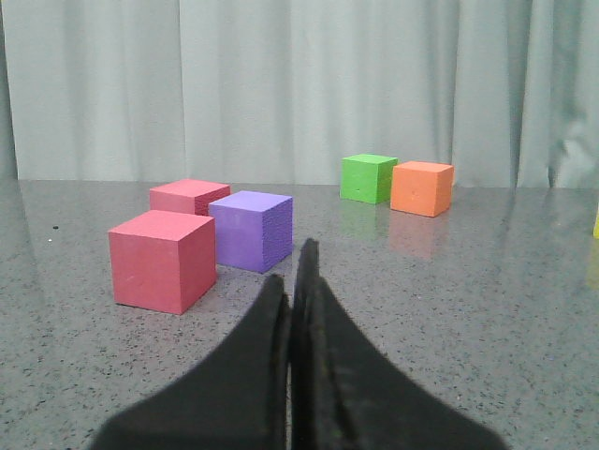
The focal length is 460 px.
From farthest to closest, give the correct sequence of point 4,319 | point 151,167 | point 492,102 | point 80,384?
point 151,167
point 492,102
point 4,319
point 80,384

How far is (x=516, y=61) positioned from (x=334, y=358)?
0.759 metres

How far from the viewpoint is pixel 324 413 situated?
0.069 m

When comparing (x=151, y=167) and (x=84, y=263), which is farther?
(x=151, y=167)

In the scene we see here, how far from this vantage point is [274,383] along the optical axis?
0.075 m

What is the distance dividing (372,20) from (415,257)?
40.6cm

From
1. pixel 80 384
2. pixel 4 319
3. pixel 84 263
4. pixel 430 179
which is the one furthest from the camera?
pixel 430 179

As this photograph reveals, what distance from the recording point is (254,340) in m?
0.083

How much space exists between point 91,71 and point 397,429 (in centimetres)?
80.1

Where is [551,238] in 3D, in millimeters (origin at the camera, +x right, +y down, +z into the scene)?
(283, 39, 520)

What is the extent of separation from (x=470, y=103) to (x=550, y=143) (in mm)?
160

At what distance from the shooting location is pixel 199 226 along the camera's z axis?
14.34 inches

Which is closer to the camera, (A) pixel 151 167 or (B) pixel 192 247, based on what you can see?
(B) pixel 192 247

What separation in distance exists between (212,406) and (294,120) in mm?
706

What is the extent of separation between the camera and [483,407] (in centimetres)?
25.5

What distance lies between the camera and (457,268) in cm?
43.7

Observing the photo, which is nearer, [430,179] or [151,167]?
[430,179]

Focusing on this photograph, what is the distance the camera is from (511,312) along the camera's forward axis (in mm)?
356

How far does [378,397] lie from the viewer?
0.217 feet

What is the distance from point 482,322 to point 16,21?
2.576 ft

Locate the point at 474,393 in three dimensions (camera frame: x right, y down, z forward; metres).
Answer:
(0.100, 0.109, 0.266)

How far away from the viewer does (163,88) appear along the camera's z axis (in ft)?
2.421

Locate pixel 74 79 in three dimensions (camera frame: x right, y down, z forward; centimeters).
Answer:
(-36.3, -20.0, 74.3)
